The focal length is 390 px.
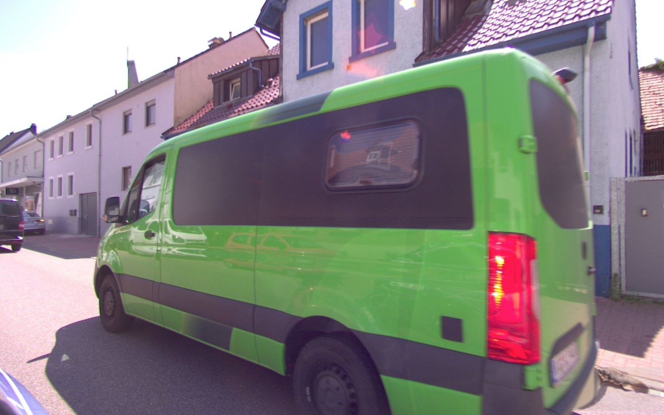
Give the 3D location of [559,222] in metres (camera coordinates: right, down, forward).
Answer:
(0.91, 0.06, 1.57)

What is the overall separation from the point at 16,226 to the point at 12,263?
3169 millimetres

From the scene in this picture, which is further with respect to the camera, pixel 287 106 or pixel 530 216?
pixel 287 106

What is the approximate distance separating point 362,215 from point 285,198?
28.6 inches

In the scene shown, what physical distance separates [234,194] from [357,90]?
1311 millimetres

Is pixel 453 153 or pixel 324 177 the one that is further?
pixel 324 177

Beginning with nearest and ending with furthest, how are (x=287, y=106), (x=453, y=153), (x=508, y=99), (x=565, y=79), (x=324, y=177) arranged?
(x=565, y=79) → (x=508, y=99) → (x=453, y=153) → (x=324, y=177) → (x=287, y=106)

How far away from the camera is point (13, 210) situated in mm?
13554

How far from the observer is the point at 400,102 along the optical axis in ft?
7.17

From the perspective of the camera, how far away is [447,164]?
204cm

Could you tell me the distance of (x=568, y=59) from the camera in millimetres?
1675

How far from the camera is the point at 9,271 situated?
9625mm

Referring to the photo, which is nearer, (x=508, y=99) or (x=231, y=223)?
(x=508, y=99)

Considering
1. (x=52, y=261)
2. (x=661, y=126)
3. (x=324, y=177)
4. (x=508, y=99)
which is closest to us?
(x=661, y=126)

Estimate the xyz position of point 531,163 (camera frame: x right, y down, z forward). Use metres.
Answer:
(0.88, -0.19, 1.72)

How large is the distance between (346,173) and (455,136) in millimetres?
688

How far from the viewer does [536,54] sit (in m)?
1.73

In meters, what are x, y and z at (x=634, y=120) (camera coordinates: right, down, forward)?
(1.17, -0.33, 1.51)

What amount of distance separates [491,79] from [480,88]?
0.32 ft

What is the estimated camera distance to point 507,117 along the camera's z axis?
1.90 m

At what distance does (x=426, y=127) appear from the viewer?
2.16 meters

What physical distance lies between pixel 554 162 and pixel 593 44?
0.50m

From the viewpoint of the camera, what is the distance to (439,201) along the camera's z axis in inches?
77.1
